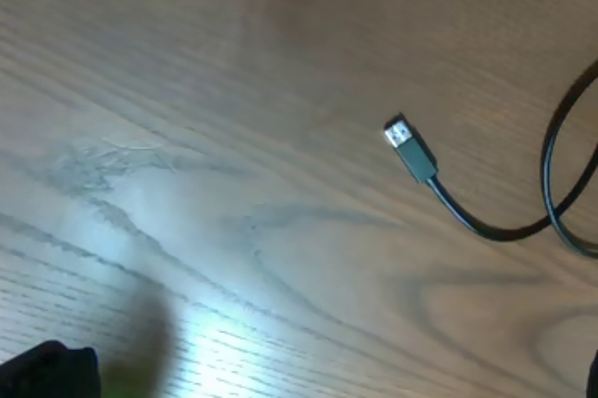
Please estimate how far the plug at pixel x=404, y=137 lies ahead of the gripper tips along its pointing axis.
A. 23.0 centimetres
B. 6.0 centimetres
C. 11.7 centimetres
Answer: A.
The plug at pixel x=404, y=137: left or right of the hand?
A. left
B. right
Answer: B.
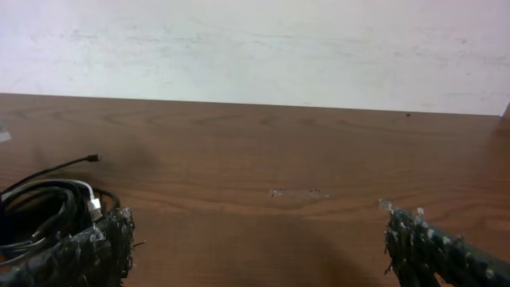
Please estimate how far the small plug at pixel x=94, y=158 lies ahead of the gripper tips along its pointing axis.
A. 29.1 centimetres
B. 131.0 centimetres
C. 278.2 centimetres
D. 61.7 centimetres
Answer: A.
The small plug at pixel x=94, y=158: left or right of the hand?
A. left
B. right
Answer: A.
